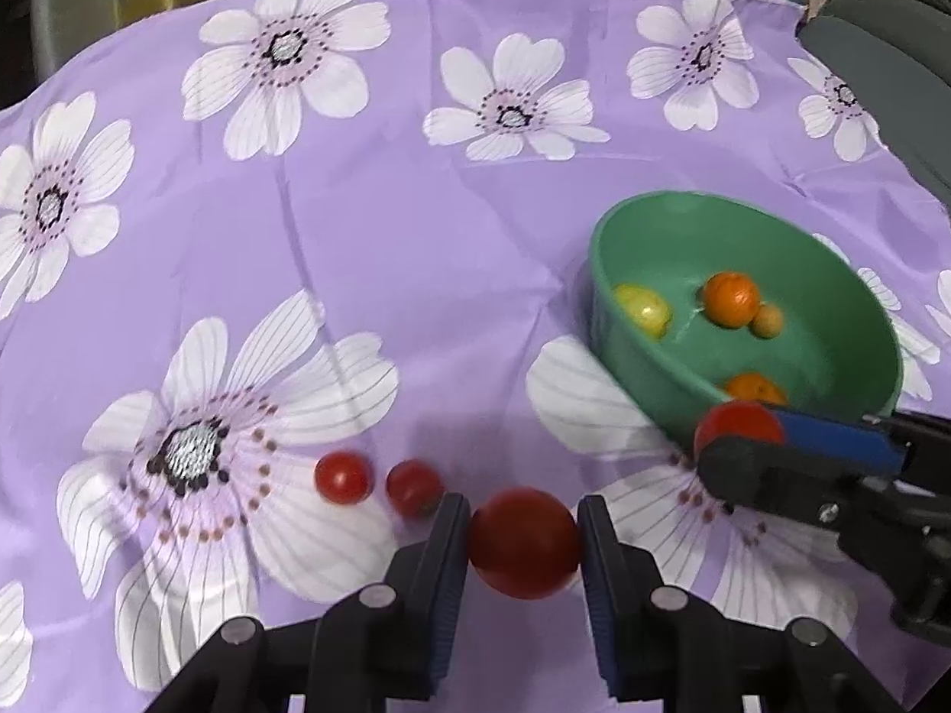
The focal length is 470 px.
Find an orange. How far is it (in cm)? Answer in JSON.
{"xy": [729, 296], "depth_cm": 30.6}
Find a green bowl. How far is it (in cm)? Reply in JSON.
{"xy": [835, 362], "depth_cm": 28.9}
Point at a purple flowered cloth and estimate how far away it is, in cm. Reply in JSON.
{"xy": [288, 224], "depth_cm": 35.1}
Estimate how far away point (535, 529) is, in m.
0.107
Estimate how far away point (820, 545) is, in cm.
22.2
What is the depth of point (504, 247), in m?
0.334
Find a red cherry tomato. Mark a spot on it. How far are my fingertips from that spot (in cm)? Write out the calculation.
Where the fingertips would meet: pixel (528, 513), depth ≈ 13.1 cm
Red cherry tomato: pixel (525, 545), depth ≈ 10.5 cm
Forward = object depth − fingertip depth = 10.5 − 13.1 = -2.6 cm
Right of the fingertips ≈ -0.1 cm
Down from the fingertips ≈ 0.1 cm
Straight-line distance = √(forward² + right² + down²) = √((-2.6)² + (-0.1)² + 0.1²) = 2.6 cm
